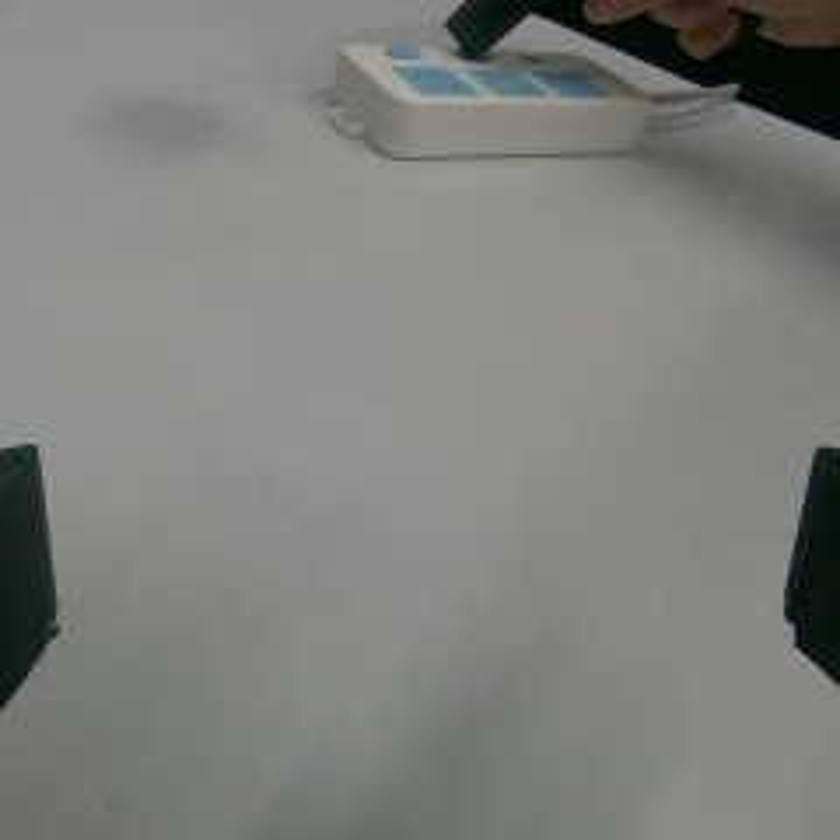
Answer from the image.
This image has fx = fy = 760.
Input: How long would the power strip be if I held it up to a ruler? Round it. Write numbers in words.
Output: seven inches
Input: distance camera the power strip
Round it. Write numbers in words.
Output: thirteen inches
